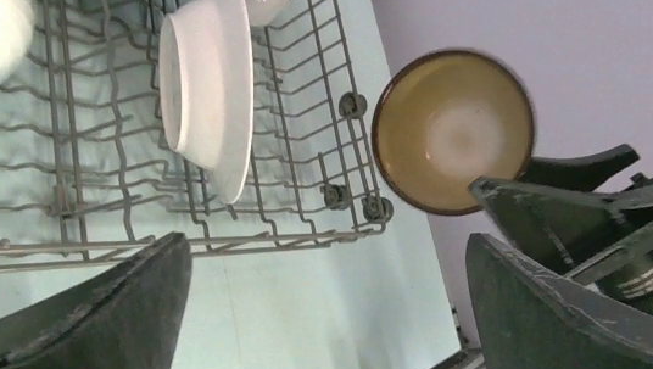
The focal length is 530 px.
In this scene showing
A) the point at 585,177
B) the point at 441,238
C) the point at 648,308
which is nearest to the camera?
the point at 648,308

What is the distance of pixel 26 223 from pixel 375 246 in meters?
0.437

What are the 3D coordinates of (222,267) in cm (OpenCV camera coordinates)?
(-9.6, 7.7, 48.8)

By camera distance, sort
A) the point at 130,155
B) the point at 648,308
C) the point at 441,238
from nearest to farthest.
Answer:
the point at 648,308 < the point at 130,155 < the point at 441,238

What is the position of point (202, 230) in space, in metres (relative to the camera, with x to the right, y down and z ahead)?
(-0.112, 0.042, 0.478)

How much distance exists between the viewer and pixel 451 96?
35.0 cm

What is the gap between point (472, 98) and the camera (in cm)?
34.5

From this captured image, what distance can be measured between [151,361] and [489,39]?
2.758 feet

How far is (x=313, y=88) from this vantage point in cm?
68.2

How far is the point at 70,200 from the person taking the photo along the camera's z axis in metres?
0.390

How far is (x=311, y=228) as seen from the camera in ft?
1.897

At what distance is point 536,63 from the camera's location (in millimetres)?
806

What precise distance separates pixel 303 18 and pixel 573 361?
2.226 ft

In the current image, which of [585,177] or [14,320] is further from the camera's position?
[585,177]

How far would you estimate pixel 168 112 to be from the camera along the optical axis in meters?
0.383

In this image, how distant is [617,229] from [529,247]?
0.051m

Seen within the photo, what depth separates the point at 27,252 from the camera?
0.334m

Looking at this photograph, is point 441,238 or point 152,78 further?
point 441,238

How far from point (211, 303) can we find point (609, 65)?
645 mm

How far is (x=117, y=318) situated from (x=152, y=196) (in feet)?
1.074

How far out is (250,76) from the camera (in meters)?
0.332

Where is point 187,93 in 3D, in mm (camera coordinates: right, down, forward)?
(-93, -61, 349)

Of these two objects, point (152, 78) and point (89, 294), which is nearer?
point (89, 294)
